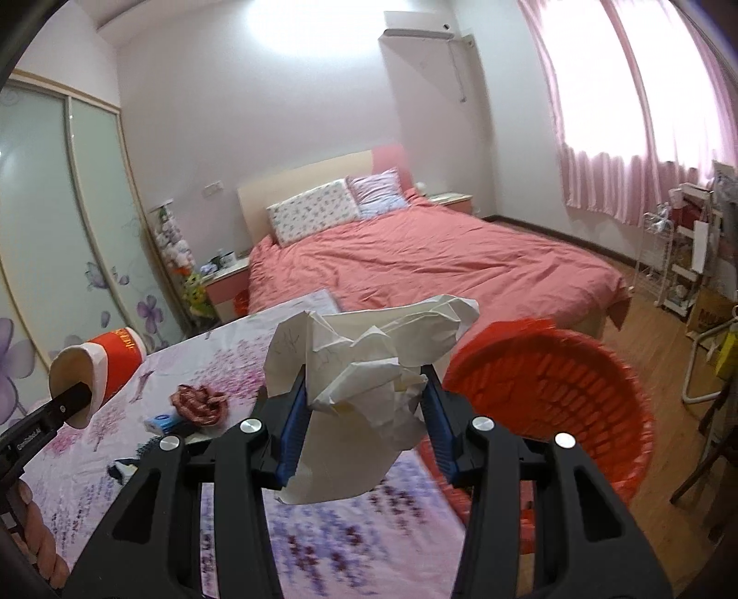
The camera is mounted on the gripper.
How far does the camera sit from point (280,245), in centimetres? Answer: about 198.5 centimetres
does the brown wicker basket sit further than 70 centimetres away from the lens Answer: not in view
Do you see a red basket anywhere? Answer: yes
